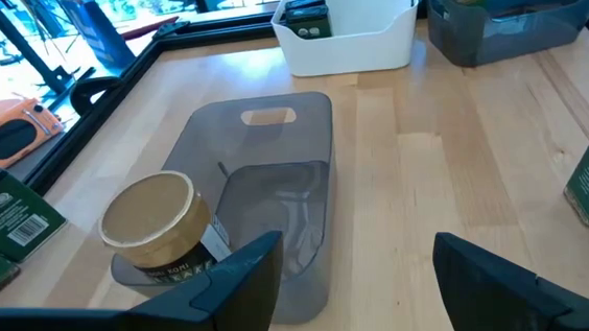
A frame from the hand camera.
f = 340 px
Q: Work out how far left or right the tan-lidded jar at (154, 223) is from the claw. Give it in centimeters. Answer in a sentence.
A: Compared with the fingertips, the tan-lidded jar at (154, 223) sits off to the side by 11.8 centimeters left.
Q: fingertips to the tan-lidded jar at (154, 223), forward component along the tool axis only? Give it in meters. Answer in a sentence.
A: Moving straight along its axis, the tool tip reaches the level of the tan-lidded jar at (154, 223) after 0.090 meters.
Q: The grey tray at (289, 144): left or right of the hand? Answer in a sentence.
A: For alignment with the grey tray at (289, 144), the direction of travel is left.
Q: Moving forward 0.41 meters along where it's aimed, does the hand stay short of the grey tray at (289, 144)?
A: No.
